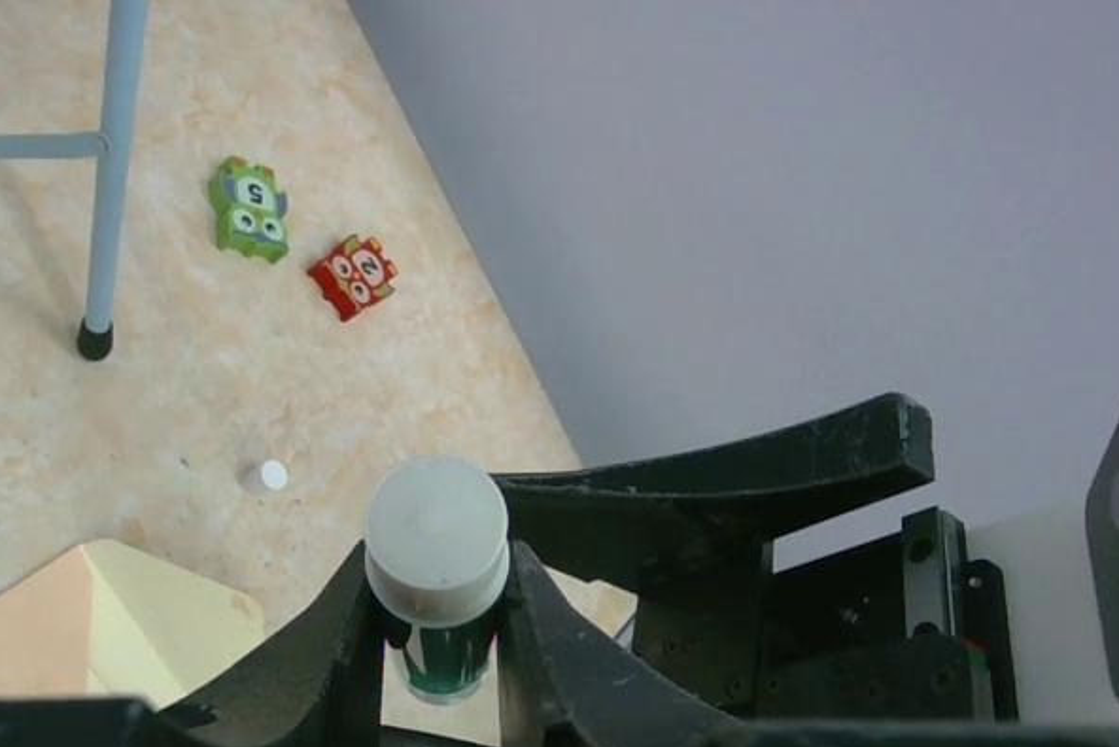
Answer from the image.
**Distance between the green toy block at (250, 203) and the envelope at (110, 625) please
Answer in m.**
Approx. 0.306 meters

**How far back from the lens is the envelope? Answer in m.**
Approx. 0.446 meters

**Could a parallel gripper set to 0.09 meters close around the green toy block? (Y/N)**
Y

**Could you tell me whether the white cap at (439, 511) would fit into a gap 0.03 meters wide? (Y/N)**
Y

